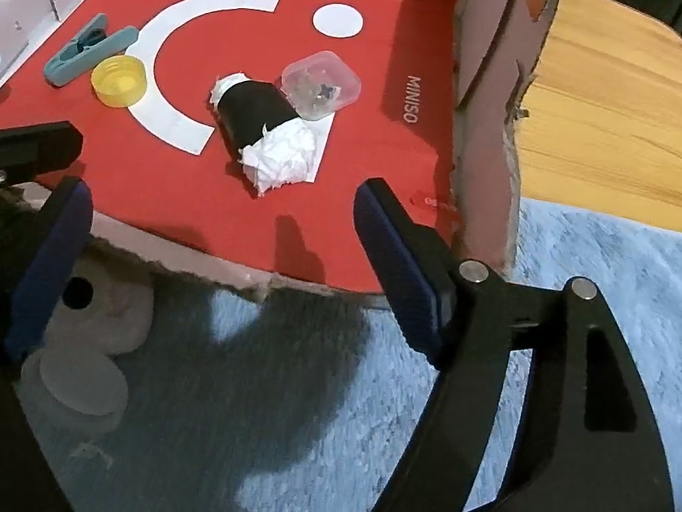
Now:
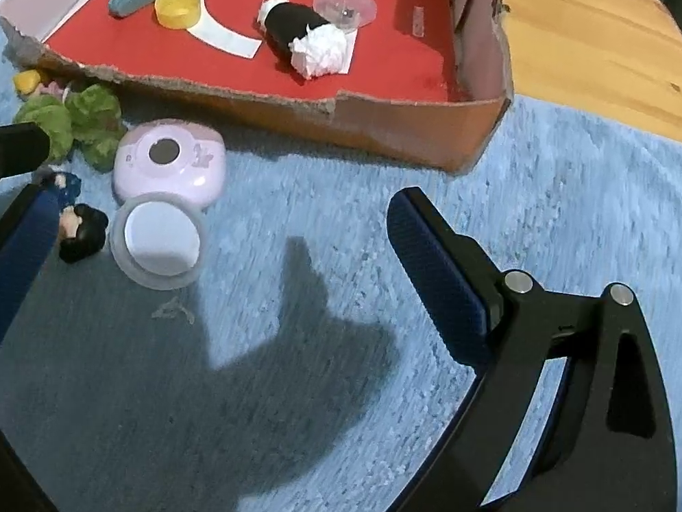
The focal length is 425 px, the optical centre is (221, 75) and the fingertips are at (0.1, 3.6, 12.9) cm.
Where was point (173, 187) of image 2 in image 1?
[86, 333]
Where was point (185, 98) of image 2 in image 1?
[100, 247]
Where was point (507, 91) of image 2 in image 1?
[506, 259]
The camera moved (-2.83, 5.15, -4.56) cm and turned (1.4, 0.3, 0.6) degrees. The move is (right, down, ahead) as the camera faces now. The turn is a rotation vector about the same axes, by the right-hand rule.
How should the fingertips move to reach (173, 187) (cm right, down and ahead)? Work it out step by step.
Same point in image 1: (86, 333)
Lens distortion: too large to triangulate
Depth by eye ≈ 16.8 cm
Right of the camera ≈ -2.0 cm
Down from the camera ≈ 4.6 cm
From the fingertips = (right, down, depth) - fingertips = (-2.0, 4.6, 16.8) - (0.1, 3.6, 12.9) = (-2.1, 1.0, 3.9) cm
Would closing now pinch that exact spot? no
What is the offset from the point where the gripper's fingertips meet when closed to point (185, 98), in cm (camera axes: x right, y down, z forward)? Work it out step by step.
Same point in image 1: (100, 247)
Lens distortion: significant, but it mostly cancels in the depth
Without the rotation = (100, 247) rotated by (-1.4, -0.3, -0.6) degrees = (98, 261)
Disparity in y = 261 - 98 = 163 px
Pixels from centre = 261 - 75 = 186 px
Depth = (focal length · move down - pixels from centre · move ahead) / disparity = (425 · 5.15 - 186 · (-4.56)) / 163 = (2188.75 - (-848.16)) / 163 = 3036.91 / 163 = 18.6 cm
Right of the camera = (x - centre x) · depth / focal length = (185 - 221) · 18.6 / 425 = -1.6 cm
Down from the camera = (y - centre y) · depth / focal length = (98 - 75) · 18.6 / 425 = 1.0 cm
From the fingertips = (right, down, depth) - fingertips = (-1.6, 1.0, 18.6) - (0.1, 3.6, 12.9) = (-1.7, -2.6, 5.7) cm
Would closing now pinch that exact spot? no
